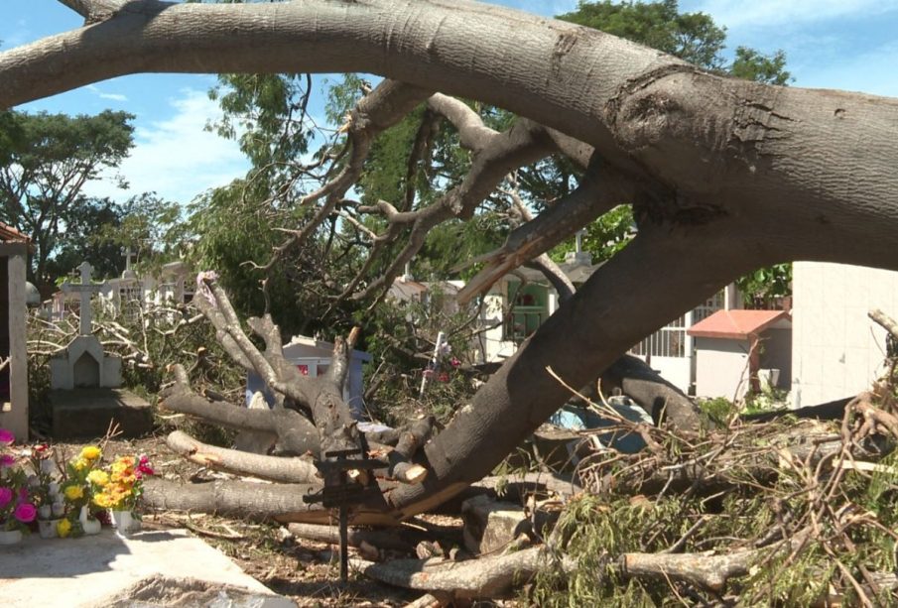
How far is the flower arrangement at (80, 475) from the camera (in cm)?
544.7
